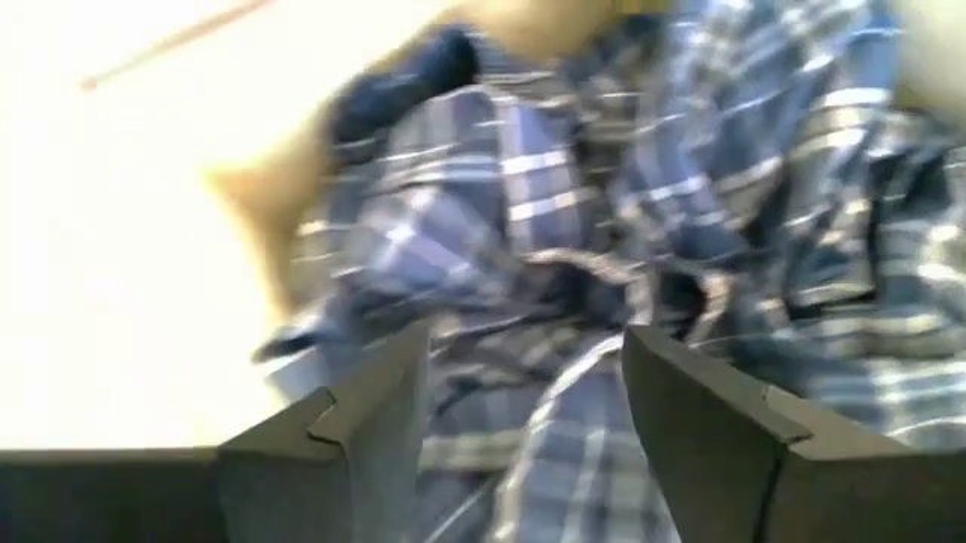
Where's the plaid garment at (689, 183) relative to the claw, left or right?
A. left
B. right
B. right
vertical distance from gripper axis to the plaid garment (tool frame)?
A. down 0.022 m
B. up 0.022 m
B. up 0.022 m
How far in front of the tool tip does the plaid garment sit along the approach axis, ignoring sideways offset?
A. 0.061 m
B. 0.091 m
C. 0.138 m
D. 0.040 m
B. 0.091 m
